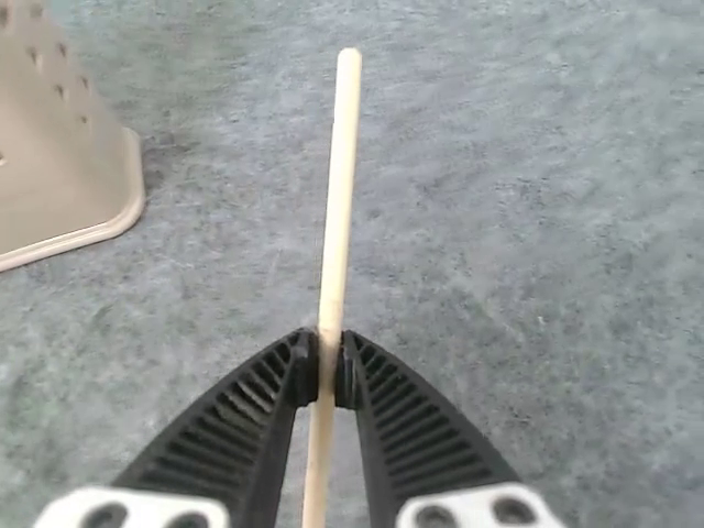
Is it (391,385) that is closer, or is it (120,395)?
(391,385)

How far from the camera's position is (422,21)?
293 millimetres

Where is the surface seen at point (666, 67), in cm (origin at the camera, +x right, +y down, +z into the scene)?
(15.4, -10.0, 25.2)

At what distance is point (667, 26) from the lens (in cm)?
26.7

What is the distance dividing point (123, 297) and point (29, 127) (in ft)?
0.250

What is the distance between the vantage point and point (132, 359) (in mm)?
202

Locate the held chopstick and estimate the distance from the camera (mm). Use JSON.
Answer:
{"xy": [339, 198], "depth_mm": 133}

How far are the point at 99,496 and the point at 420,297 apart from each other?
0.476 feet

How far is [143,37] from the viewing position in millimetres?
320

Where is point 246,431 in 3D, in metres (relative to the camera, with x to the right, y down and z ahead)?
(-0.022, 0.032, 0.094)

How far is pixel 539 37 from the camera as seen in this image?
10.78 inches

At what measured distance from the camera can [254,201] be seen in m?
0.238

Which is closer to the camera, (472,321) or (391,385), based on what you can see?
(391,385)

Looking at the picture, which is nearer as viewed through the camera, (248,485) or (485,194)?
(248,485)

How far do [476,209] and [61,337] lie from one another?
0.187 m

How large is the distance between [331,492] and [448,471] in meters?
0.097

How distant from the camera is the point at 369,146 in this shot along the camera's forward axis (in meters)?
0.248

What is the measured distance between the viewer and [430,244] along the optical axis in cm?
21.5
